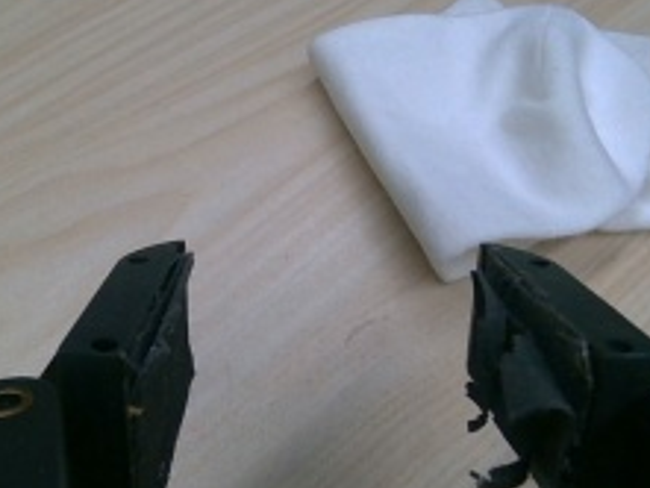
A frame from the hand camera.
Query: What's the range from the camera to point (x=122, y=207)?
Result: 16.6 cm
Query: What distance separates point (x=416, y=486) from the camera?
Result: 13.1 cm
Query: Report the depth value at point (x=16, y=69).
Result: 19.3 cm
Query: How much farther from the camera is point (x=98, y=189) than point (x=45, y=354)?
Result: 2.7 cm
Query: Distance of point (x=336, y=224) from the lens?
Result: 16.7 cm
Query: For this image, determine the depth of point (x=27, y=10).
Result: 20.9 cm
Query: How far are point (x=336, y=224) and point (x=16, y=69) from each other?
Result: 11.4 cm
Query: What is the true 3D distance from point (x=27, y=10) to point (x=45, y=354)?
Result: 12.9 cm
